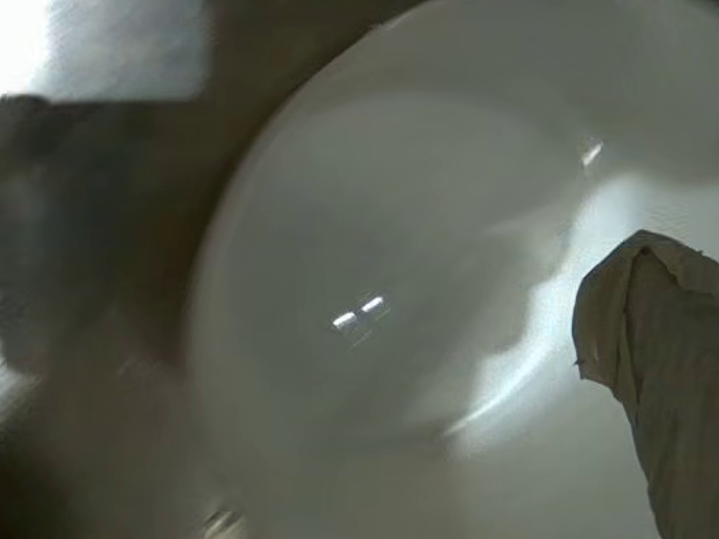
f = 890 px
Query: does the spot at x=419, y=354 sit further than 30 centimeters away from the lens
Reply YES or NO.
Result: NO.
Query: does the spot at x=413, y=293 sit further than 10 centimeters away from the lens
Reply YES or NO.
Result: YES.
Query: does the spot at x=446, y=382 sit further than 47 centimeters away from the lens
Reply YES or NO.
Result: NO.
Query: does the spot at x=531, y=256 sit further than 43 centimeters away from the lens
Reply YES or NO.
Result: NO.
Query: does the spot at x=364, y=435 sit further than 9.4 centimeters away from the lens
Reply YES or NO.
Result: YES.
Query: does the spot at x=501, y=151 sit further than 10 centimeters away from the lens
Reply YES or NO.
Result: YES.
